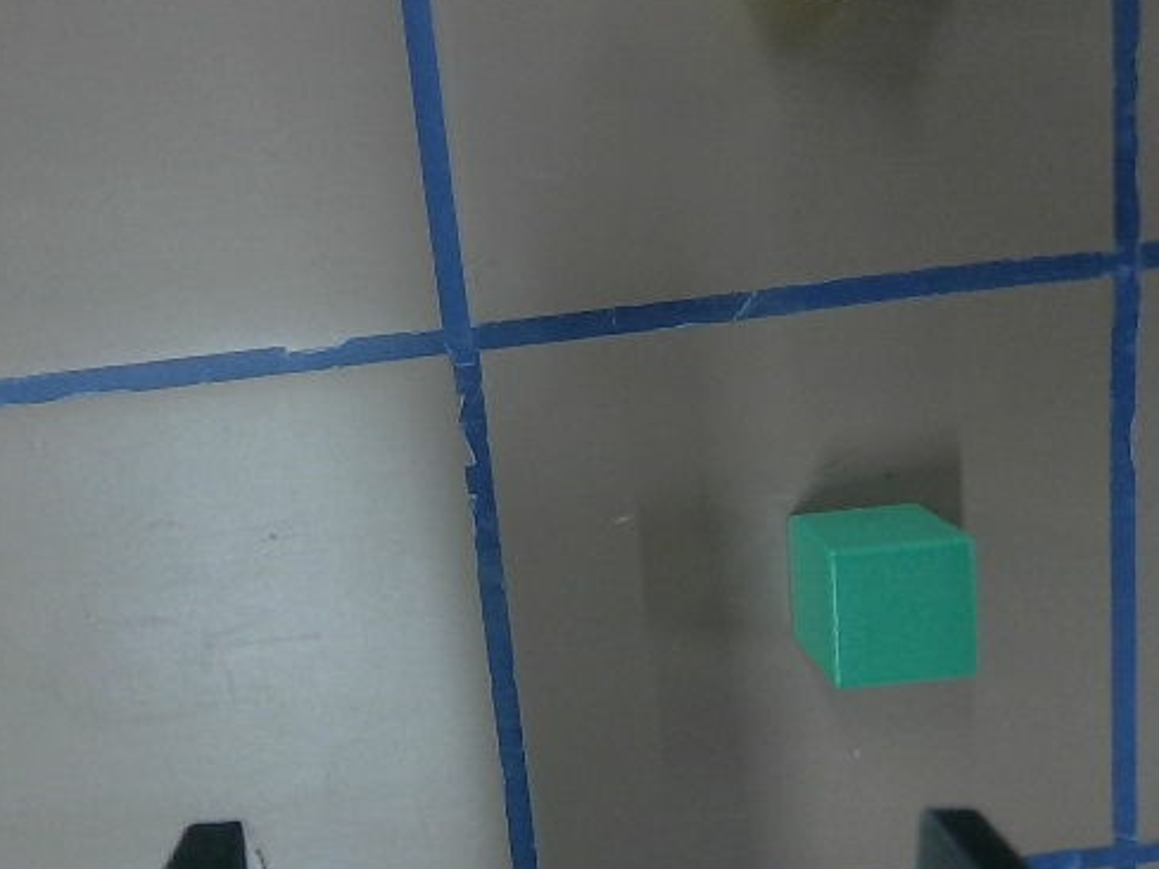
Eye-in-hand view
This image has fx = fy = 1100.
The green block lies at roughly 14.4 in from the camera.
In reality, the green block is 2.4 in wide.
